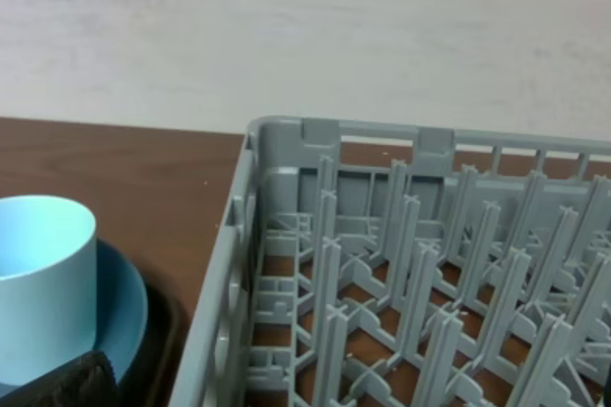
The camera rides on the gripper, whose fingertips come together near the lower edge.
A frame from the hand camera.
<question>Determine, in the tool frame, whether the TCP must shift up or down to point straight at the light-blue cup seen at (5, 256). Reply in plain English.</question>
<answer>In the end effector's frame, pointing straight at the light-blue cup seen at (5, 256) requires the gripper to move down.</answer>
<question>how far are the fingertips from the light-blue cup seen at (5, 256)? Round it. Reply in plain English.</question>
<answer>The gap from the gripper tips to the light-blue cup seen at (5, 256) is around 26 centimetres.</answer>
